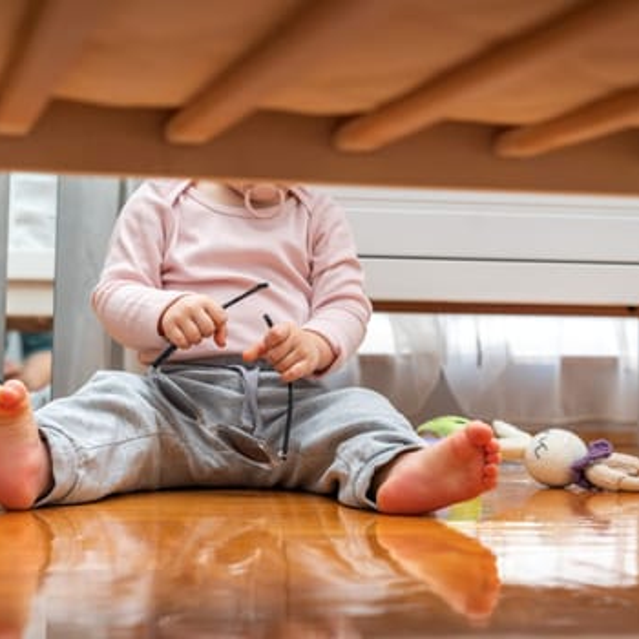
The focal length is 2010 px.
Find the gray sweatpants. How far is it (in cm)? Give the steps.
Pixel: (218, 433)
Endpoints: (42, 433), (422, 440)
Size in the image = sqrt((422 - 42)^2 + (440 - 433)^2) = 380 px
Actual size: about 34.0 cm
Distance = focal length * actual size / size in the image = 2010 * 34.0 / 380 = 179.8 cm
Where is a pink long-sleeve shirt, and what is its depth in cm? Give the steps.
Pixel: (230, 265)
Endpoints: (106, 261), (362, 276)
Size in the image = sqrt((362 - 106)^2 + (276 - 261)^2) = 256 px
Actual size: about 24.8 cm
Distance = focal length * actual size / size in the image = 2010 * 24.8 / 256 = 194.7 cm
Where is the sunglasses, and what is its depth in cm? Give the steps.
Pixel: (289, 386)
Endpoints: (221, 305), (289, 446)
Size in the image = sqrt((289 - 221)^2 + (446 - 305)^2) = 157 px
Actual size: about 14.4 cm
Distance = focal length * actual size / size in the image = 2010 * 14.4 / 157 = 184.4 cm
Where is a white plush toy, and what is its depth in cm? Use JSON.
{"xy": [568, 459], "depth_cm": 190.1}
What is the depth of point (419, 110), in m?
1.079
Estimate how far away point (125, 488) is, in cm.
175.1
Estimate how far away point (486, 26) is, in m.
1.025
